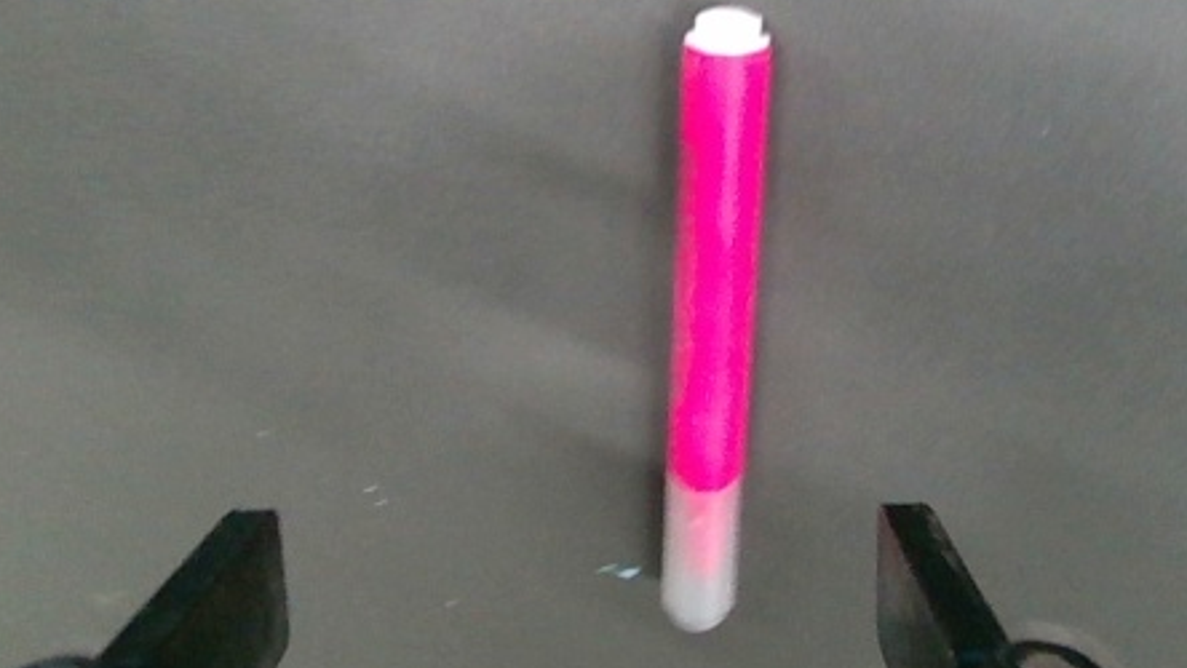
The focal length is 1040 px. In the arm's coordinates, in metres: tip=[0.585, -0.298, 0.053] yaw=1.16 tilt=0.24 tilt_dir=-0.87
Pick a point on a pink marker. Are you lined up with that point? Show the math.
Pink marker: pixel (728, 46)
Spot straight below the gripper: (630, 397)
Offset right in the picture ~ 0.021 m
Offset up in the picture ~ 0.078 m
Picture right, in the arm's axes = (cos(yaw), sin(yaw)) = (cos(1.16), sin(1.16)) = (0.399, 0.917)
Picture up, in the arm's axes = (-sin(yaw), cos(yaw)) = (-0.917, 0.399)
Move = offset right * picture right + offset up * picture up = 0.021 * (0.399, 0.917) + 0.078 * (-0.917, 0.399) = (-0.063, 0.050) m
New position = tip + move = (0.585, -0.298) + (-0.063, 0.050) = (0.522, -0.248) m
Length of the move = sqrt((-0.063)**2 + 0.050**2) = 0.080 m
Lined up (within 0.02 m)? 0.080 >= 0.02, so no
